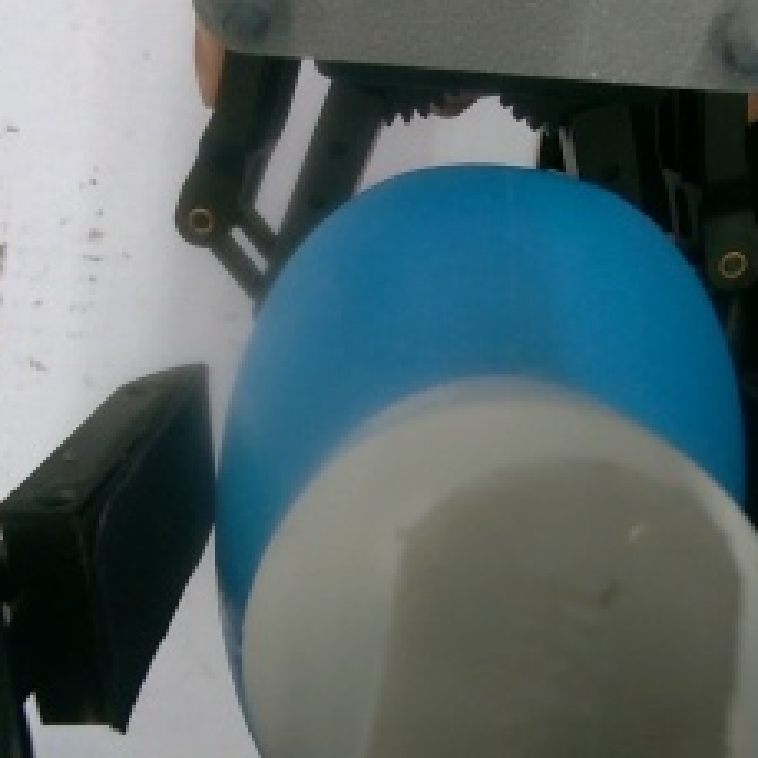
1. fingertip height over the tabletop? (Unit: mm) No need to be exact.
206 mm
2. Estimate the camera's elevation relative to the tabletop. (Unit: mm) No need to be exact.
318 mm
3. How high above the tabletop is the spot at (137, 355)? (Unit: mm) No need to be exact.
0 mm
